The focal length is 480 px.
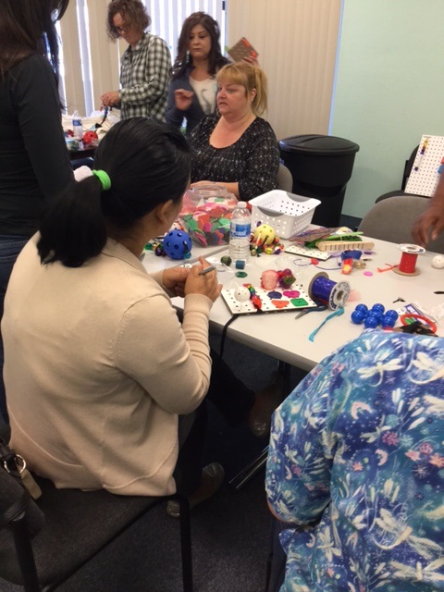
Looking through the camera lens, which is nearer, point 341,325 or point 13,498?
point 13,498

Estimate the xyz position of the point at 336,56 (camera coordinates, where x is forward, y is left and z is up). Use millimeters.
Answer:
(3711, -878, 1838)

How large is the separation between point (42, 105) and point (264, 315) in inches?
33.4

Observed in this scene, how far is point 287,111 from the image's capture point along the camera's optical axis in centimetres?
410

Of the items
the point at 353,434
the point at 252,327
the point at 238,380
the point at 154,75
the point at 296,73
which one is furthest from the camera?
the point at 296,73

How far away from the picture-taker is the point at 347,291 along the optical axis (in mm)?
1348

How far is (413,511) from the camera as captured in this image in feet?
1.83

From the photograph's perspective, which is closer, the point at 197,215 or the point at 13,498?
the point at 13,498

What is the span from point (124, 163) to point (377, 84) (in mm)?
3312

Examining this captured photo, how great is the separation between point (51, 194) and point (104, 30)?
3.54 metres

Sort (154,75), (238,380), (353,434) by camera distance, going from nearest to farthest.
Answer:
1. (353,434)
2. (238,380)
3. (154,75)

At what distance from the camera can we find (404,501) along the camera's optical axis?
56 cm

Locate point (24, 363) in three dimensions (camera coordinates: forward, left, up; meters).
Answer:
(0.91, 0.37, -0.13)

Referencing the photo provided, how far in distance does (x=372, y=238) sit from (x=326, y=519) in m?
1.48

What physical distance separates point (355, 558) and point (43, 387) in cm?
60

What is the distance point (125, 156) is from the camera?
0.91 m

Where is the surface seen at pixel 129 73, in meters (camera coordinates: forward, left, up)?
(3.29, 0.63, 1.52)

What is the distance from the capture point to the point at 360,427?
58 cm

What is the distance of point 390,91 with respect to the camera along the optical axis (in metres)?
3.58

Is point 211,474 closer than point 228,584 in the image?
No

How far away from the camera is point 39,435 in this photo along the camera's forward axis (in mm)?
978

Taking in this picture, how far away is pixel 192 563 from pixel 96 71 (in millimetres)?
4274

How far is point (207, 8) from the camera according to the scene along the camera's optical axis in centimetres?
425
